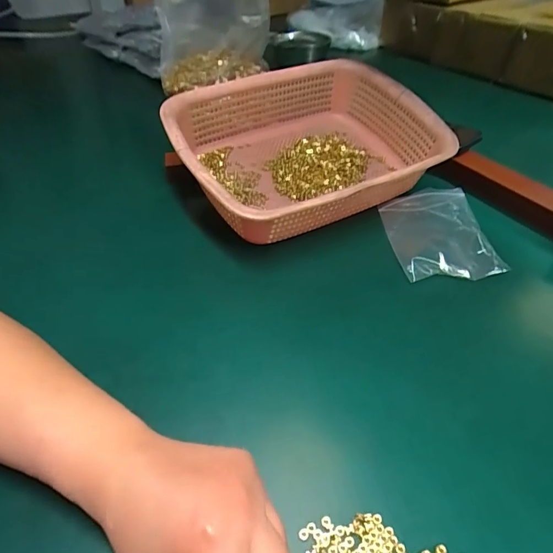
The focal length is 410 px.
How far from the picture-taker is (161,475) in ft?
0.69

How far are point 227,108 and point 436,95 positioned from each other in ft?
1.99

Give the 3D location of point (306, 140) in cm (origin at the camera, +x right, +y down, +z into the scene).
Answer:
(4.0, -18.0, 54.0)

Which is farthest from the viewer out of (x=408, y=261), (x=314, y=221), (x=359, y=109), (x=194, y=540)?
(x=359, y=109)

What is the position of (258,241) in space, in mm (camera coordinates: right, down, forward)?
(-19, -37, 431)

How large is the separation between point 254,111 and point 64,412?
414 millimetres

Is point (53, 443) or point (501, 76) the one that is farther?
point (501, 76)

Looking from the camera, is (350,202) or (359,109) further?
(359,109)

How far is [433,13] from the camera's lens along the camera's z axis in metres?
0.82

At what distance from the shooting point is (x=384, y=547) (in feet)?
0.76

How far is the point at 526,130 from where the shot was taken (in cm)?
81.1

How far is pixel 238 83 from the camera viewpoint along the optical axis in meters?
0.49

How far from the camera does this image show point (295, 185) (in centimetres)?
50.4

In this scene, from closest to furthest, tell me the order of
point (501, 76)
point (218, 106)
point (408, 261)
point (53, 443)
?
point (53, 443) < point (408, 261) < point (218, 106) < point (501, 76)

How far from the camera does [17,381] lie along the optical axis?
0.831 feet

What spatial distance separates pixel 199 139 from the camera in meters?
0.52

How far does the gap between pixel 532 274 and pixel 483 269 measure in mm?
43

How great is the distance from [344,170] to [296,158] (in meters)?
0.07

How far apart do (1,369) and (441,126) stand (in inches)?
19.40

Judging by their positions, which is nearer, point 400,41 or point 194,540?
point 194,540

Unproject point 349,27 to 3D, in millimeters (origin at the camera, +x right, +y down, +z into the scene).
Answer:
(189, -645, 1064)

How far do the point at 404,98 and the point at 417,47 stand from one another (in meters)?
0.50

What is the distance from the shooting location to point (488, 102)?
0.85 metres
